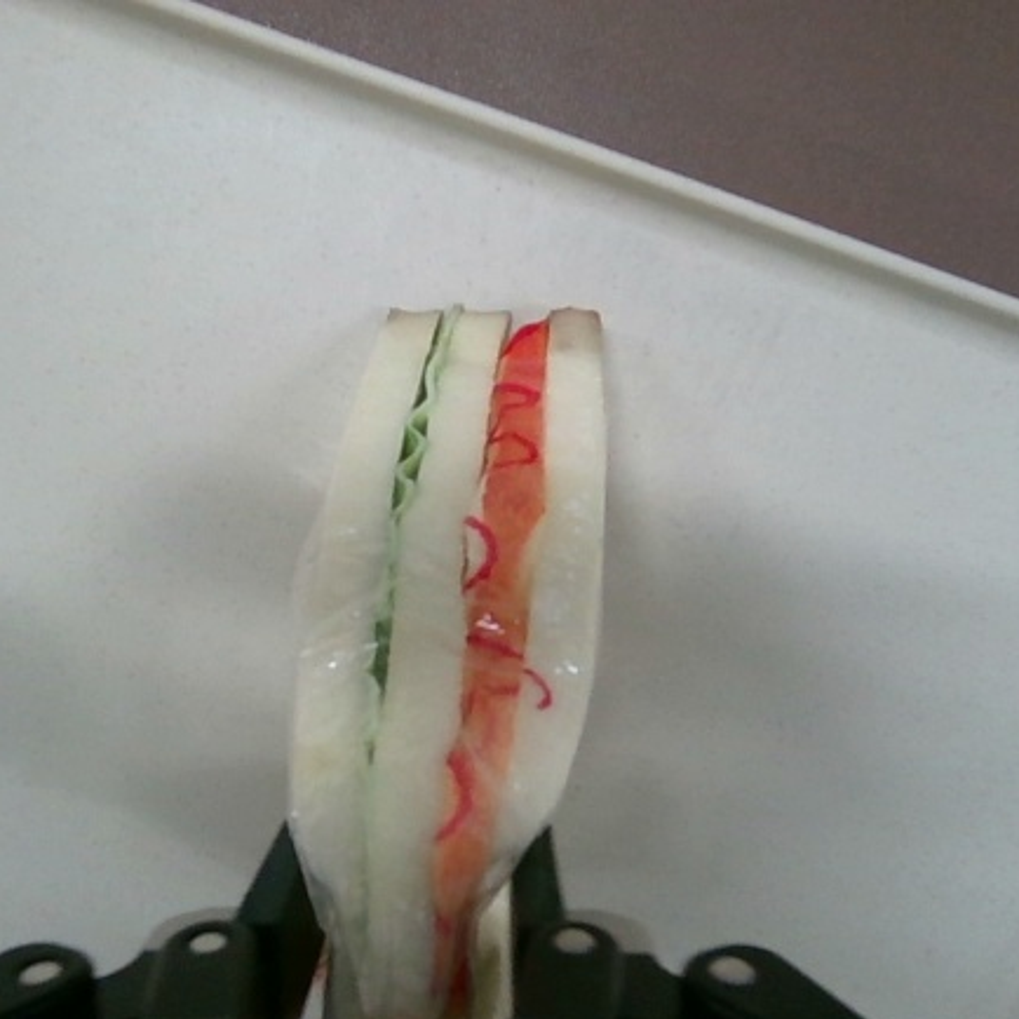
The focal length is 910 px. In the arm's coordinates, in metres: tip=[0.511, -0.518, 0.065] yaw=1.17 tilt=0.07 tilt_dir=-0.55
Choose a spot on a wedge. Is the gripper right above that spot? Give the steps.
Wedge: pixel (447, 703)
Going straight down, the gripper lands at: (420, 867)
Error right in the picture ≈ 0.007 m
Error up in the picture ≈ 0.038 m
Picture right, in the arm's axes = (cos(yaw), sin(yaw)) = (cos(1.17), sin(1.17)) = (0.390, 0.921)
Picture up, in the arm's axes = (-sin(yaw), cos(yaw)) = (-0.921, 0.390)
Move = error right * picture right + error up * picture up = 0.007 * (0.390, 0.921) + 0.038 * (-0.921, 0.390) = (-0.032, 0.021) m
New position = tip + move = (0.511, -0.518) + (-0.032, 0.021) = (0.479, -0.497) m
Distance to move = sqrt((-0.032)^2 + 0.021^2) = 0.038 m
Lined up (within 0.02 m)? 0.038 >= 0.02, so no
